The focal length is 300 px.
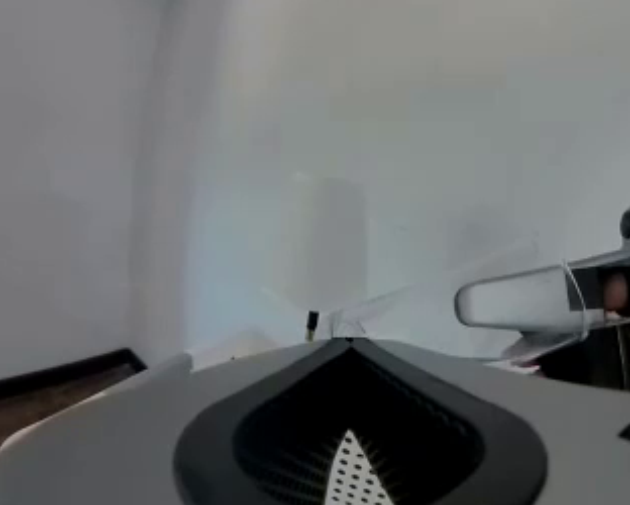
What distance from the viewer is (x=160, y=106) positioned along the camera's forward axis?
3.725 ft

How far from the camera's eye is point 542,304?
0.416 feet

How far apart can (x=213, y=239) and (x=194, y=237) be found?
0.346 feet

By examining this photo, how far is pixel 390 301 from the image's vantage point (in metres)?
0.68

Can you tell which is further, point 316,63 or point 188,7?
point 188,7

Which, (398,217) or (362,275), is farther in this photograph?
(398,217)

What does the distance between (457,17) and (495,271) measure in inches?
21.50

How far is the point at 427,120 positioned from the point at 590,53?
0.36 m

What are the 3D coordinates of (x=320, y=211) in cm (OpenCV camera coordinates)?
(0.6, -5.2, 38.8)

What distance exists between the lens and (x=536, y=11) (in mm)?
389

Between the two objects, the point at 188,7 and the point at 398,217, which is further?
the point at 188,7

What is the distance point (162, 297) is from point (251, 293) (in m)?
0.57

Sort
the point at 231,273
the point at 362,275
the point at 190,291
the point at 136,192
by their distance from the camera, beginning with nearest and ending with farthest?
the point at 362,275 < the point at 231,273 < the point at 190,291 < the point at 136,192

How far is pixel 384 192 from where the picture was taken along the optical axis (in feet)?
2.13

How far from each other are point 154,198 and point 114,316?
2.240ft

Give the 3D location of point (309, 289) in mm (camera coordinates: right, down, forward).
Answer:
(-7, 48, 395)

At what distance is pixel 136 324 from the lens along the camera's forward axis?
146.7 cm

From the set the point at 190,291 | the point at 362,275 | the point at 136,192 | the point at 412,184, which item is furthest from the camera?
the point at 136,192

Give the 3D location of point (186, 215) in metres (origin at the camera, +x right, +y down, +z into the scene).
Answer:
(-0.469, -0.125, 1.081)

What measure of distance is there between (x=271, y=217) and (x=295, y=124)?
0.866 ft

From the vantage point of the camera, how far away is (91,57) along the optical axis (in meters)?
0.96

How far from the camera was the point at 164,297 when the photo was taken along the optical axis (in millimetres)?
1253

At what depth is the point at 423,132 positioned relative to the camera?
577 mm
